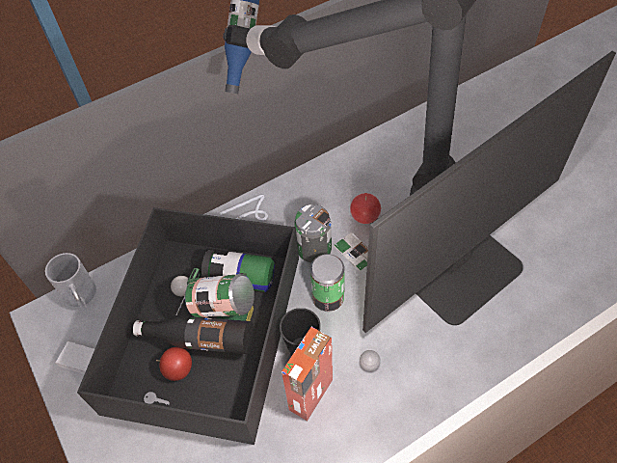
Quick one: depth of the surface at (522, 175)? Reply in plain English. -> Estimated at 1.15 m.
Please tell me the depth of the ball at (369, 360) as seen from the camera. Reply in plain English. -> About 1.17 m.
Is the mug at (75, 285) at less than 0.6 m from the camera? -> No.
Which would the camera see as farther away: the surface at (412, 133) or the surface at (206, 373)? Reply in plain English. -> The more distant is the surface at (412, 133).
